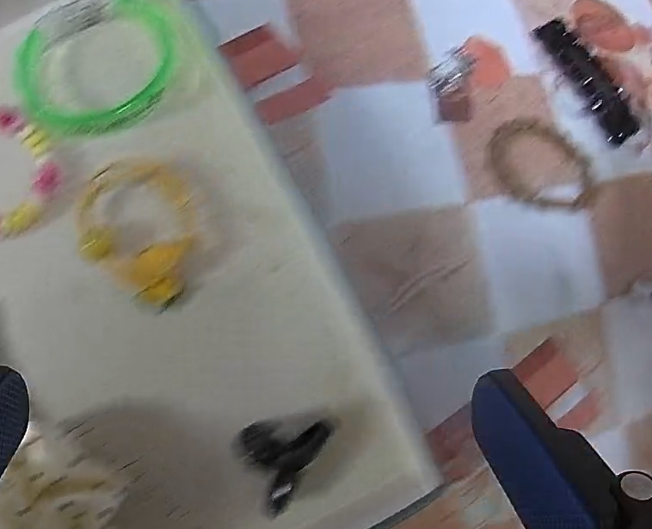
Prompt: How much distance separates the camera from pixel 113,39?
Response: 231 millimetres

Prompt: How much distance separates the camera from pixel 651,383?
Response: 248 millimetres

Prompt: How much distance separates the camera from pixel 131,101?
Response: 211 millimetres

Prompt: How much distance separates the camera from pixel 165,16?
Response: 225 millimetres

